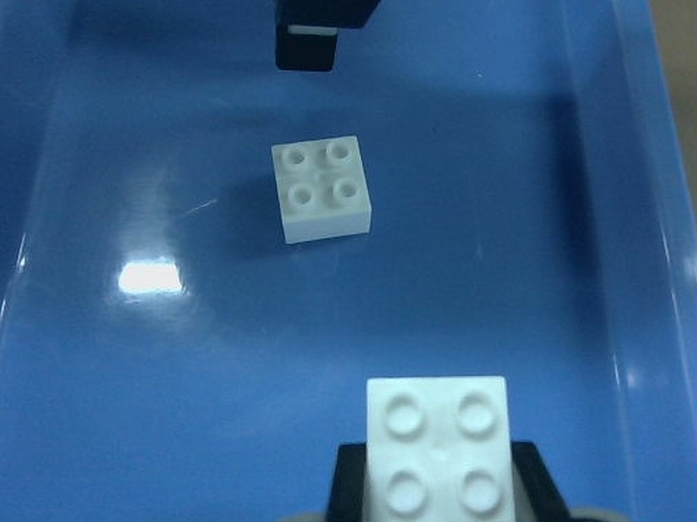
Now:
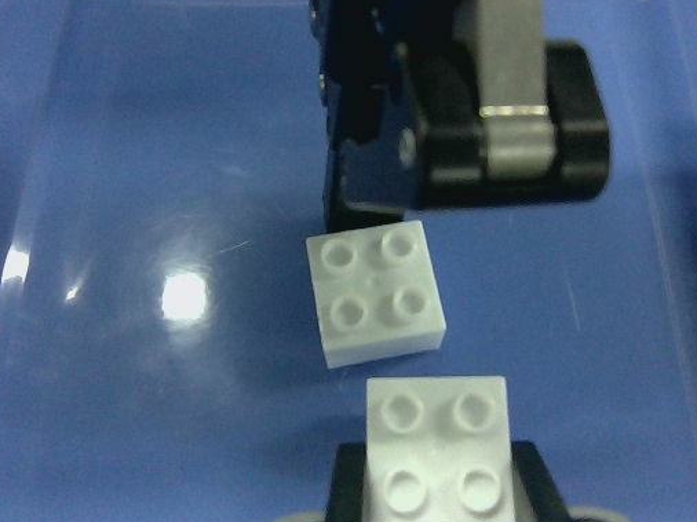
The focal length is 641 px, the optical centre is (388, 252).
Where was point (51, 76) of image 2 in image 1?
[70, 27]
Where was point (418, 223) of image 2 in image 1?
[353, 137]
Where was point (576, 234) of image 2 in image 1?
[475, 153]
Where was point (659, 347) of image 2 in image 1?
[530, 233]
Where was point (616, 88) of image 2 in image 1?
[512, 47]
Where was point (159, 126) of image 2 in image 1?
[157, 67]
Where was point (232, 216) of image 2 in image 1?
[215, 136]
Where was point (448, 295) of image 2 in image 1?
[377, 195]
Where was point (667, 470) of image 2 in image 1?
[530, 315]
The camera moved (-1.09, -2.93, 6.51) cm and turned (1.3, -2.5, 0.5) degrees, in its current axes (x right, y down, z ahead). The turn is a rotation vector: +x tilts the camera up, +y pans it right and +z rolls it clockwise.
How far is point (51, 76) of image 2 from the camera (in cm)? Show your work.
Match in image 1: (70, 27)
Lens distortion: small
Without the rotation = (70, 27) rotated by (-1.3, 2.5, -0.5) degrees = (105, 50)
Shift in x = 105 - 51 = 54 px
Pixels from centre = 105 - 388 = -283 px
Depth = (focal length × move right - pixels from centre × move ahead) / shift = (641 × (-1.09) - (-283) × 6.51) / 54 = (-698.69 - (-1842.33)) / 54 = 1143.64 / 54 = 21.2 cm
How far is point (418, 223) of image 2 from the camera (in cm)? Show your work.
Match in image 1: (353, 137)
Lens distortion: small
Without the rotation = (353, 137) rotated by (-1.3, 2.5, -0.5) degrees = (380, 152)
Shift in y = 152 - 223 = -71 px
Pixels from centre = 152 - 252 = -100 px
Depth = (focal length × move down - pixels from centre × move ahead) / shift = (641 × (-2.93) - (-100) × 6.51) / (-71) = (-1878.13 - (-651)) / (-71) = -1227.13 / (-71) = 17.3 cm
